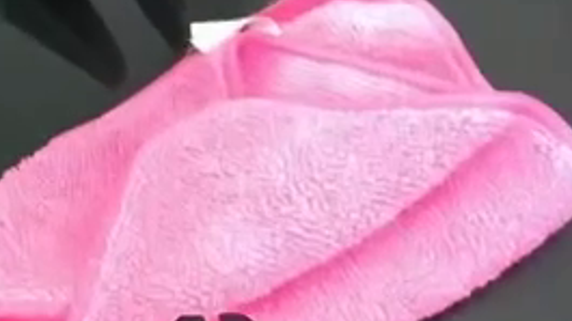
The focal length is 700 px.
<question>Using depth, how far is the surface at (456, 238) from the surface at (557, 278)?</question>
<answer>About 3.2 cm.</answer>
<question>What's the z-distance of the surface at (557, 278) from the camera?</question>
<answer>About 22.9 cm.</answer>
<question>Give me the range from the camera to the surface at (551, 268).</question>
<answer>About 23.0 cm.</answer>
<question>Distance of the surface at (551, 268) relative to the surface at (456, 207)?</question>
<answer>About 3.3 cm.</answer>
<question>The surface at (456, 207) is how far from the camera?</question>
<answer>About 23.1 cm.</answer>
<question>Next, the distance between the surface at (46, 102) and the surface at (482, 95).</question>
<answer>About 16.7 cm.</answer>
